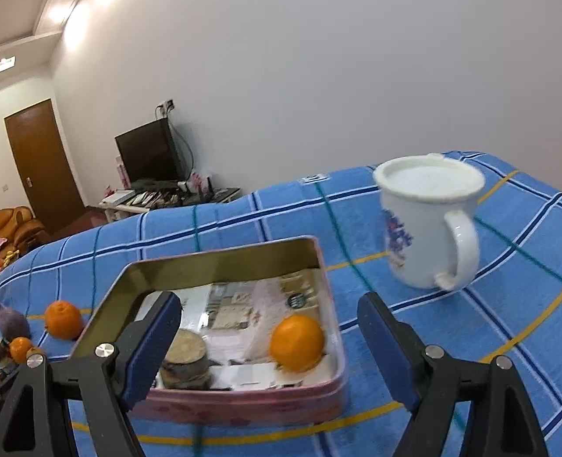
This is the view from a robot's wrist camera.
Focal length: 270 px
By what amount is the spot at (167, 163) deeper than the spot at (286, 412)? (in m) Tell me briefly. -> About 1.6 meters.
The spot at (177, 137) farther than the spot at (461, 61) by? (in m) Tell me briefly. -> Depth difference is 1.0 meters.
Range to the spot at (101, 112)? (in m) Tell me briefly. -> Roughly 2.2 meters from the viewpoint.
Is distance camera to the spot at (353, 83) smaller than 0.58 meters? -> No
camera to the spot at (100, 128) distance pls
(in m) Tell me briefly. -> Roughly 2.3 meters.
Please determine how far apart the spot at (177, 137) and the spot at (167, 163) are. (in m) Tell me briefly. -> About 0.2 meters apart.
